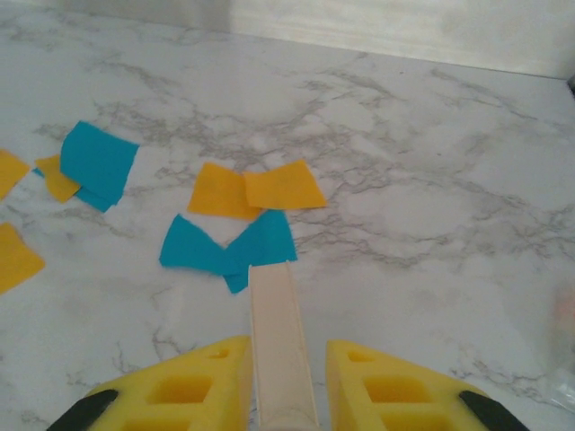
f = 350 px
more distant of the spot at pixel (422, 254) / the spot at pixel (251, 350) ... the spot at pixel (422, 254)
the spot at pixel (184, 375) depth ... 70 mm
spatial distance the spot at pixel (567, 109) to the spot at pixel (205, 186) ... 414 mm
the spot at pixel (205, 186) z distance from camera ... 300 mm
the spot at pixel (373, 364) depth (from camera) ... 74 mm
